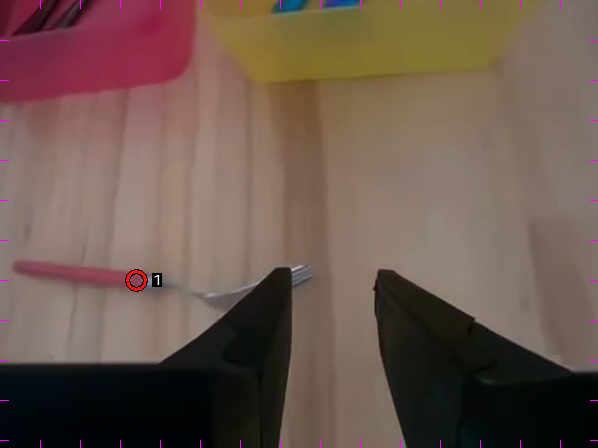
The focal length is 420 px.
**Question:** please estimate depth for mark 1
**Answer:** From the lens, mark 1 is about 25.0 centimetres away.

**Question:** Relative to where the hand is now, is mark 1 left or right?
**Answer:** To line up with mark 1, the gripper must shift left.

